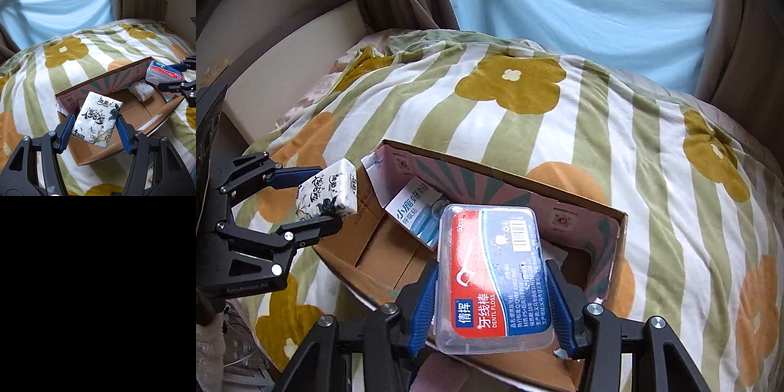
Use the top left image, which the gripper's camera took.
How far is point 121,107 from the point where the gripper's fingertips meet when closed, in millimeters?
169

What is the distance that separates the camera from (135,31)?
50.7 centimetres

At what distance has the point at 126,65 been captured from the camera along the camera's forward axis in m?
0.235

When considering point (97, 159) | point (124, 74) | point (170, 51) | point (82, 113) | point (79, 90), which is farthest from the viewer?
point (170, 51)

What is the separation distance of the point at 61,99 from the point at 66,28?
2.816ft

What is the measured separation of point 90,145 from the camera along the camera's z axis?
0.234 meters

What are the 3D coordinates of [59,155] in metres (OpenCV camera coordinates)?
(-0.114, 0.173, 0.223)

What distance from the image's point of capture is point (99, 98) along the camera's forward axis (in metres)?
0.116

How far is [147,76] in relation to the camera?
0.142 meters

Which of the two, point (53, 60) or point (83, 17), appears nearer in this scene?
point (53, 60)

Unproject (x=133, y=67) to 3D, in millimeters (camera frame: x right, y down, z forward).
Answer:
(101, -85, 243)

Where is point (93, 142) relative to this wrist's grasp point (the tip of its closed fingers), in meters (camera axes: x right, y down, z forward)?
(-0.001, 0.025, -0.034)

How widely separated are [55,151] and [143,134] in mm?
82

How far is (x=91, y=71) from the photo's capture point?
34.2 cm

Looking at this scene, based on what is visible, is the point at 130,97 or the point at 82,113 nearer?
the point at 82,113

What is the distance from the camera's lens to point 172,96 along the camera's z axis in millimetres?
224

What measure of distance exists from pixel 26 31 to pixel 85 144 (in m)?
1.000

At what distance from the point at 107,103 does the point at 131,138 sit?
5.2cm

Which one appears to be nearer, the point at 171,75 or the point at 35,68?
the point at 171,75

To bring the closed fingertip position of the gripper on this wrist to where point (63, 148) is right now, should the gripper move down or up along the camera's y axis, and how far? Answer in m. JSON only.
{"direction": "down", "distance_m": 0.021}

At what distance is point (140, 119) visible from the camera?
25.7 cm

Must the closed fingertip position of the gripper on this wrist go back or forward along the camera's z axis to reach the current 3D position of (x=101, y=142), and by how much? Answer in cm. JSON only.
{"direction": "back", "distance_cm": 3.5}

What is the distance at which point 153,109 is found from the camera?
0.262 m

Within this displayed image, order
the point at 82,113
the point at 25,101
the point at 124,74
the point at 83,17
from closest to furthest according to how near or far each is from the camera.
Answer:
1. the point at 82,113
2. the point at 124,74
3. the point at 25,101
4. the point at 83,17

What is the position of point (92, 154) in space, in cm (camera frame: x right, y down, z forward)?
(-1.3, 15.2, 21.6)

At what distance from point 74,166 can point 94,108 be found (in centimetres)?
21.8

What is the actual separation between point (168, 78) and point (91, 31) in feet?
1.978
